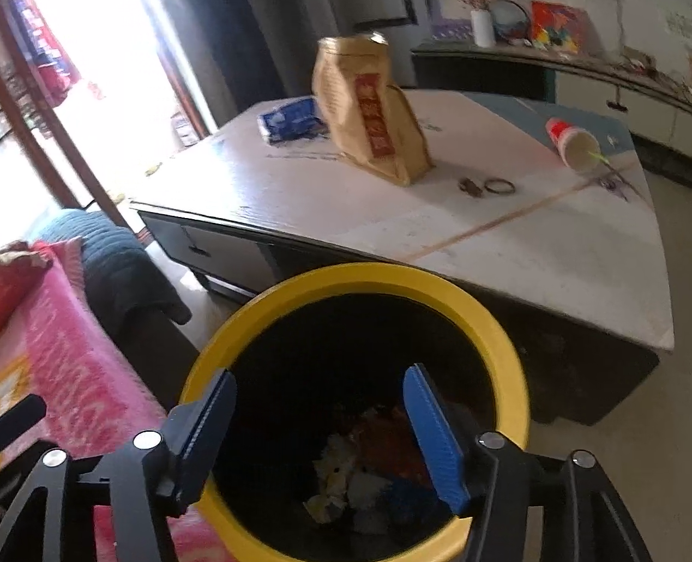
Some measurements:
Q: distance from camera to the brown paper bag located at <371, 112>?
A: 46.5 centimetres, roughly.
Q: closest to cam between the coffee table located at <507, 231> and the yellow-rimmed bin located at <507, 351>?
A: The yellow-rimmed bin is closest.
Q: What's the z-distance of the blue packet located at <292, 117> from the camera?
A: That's 81.1 centimetres.
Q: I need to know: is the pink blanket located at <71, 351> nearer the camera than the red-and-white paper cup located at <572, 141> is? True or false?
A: true
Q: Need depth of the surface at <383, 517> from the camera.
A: Roughly 33.1 centimetres from the viewpoint.
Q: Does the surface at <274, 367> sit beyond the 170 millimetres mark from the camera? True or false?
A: true
